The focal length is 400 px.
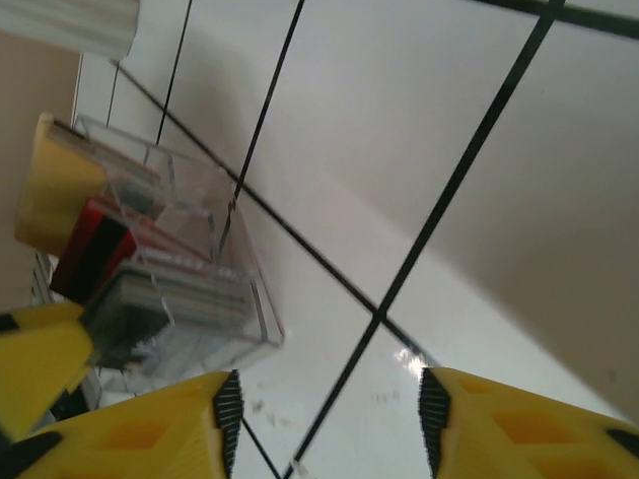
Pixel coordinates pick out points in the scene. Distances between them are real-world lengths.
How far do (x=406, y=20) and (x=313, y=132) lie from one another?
0.05 metres

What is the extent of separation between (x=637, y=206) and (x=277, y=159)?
13.0 centimetres

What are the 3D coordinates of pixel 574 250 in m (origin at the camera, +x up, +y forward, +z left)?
(-0.003, 0.097, -0.063)

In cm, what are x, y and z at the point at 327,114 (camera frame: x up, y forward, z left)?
(4.9, 15.6, -0.3)

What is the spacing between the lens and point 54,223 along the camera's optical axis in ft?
0.63

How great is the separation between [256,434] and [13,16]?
290 millimetres

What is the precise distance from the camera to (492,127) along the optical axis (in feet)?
0.36

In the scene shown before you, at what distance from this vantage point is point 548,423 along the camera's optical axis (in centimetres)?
6.7

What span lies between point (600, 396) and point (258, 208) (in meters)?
0.14

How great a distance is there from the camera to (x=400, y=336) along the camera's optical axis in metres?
0.13

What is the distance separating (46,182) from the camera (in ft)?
0.58

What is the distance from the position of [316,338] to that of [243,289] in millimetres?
46

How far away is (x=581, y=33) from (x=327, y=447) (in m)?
0.16

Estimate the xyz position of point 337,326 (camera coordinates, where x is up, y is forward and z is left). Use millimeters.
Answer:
(-33, 154, -7)

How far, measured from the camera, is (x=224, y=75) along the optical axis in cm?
20.7

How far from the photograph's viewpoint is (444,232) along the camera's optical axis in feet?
0.40

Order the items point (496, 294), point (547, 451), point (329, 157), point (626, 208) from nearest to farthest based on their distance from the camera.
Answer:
1. point (547, 451)
2. point (626, 208)
3. point (496, 294)
4. point (329, 157)

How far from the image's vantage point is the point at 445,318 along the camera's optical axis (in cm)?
12.2

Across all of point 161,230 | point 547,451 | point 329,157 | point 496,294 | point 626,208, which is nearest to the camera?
point 547,451

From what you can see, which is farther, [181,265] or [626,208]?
[181,265]

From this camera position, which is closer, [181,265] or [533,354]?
[533,354]

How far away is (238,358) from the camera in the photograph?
0.656 ft

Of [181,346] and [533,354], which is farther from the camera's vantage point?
[181,346]
